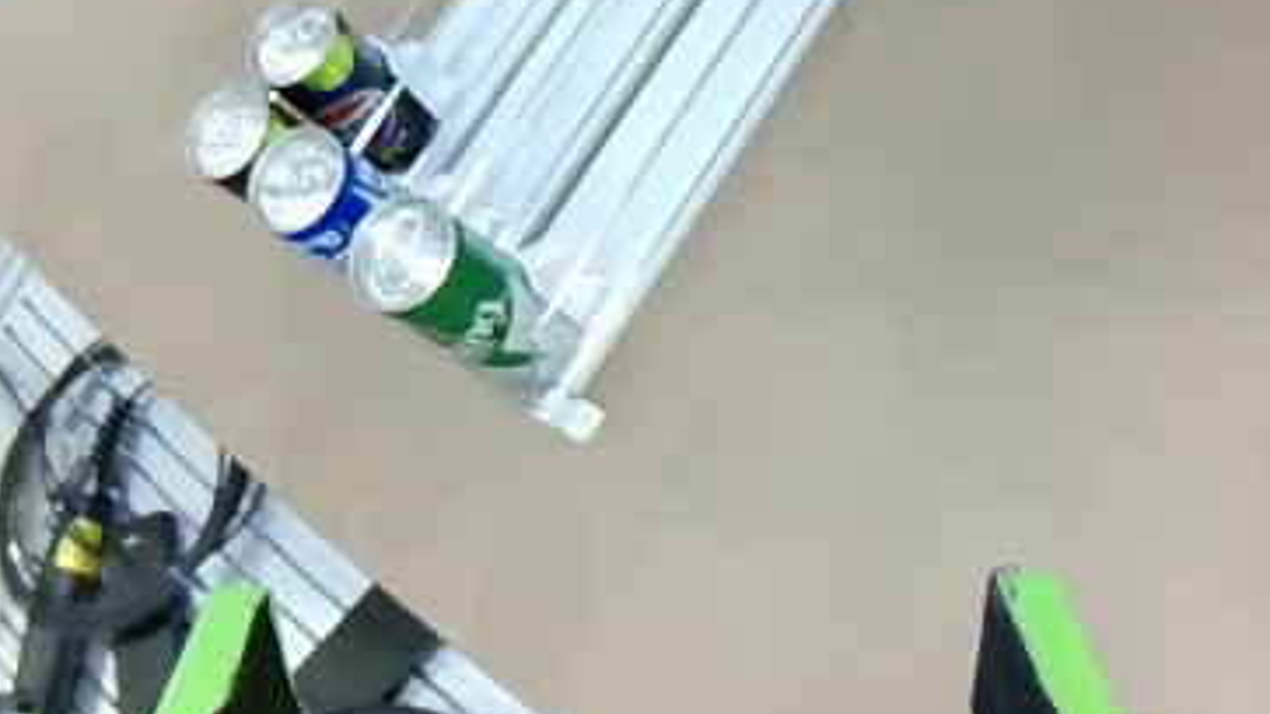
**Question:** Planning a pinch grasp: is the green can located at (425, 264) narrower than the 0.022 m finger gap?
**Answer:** Nope.

